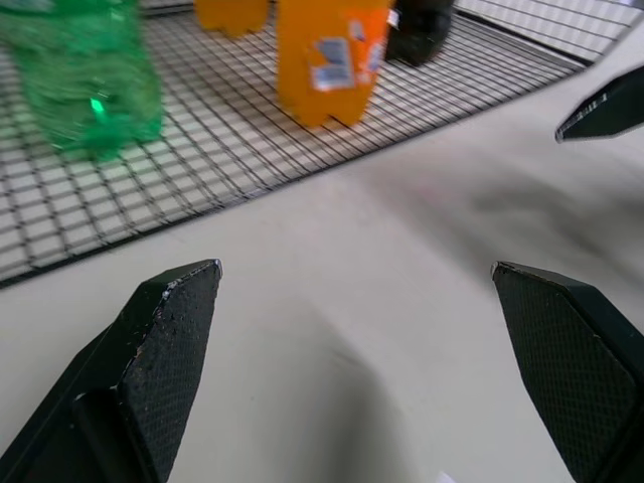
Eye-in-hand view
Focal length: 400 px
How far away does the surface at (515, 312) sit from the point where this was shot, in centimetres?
~9.3 centimetres
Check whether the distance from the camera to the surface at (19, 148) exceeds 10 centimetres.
yes
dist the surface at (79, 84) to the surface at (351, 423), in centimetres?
~17.9 centimetres
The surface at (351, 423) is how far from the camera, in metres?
~0.121 metres
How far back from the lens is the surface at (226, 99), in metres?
~0.264 metres
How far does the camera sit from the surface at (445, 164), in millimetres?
~231 millimetres
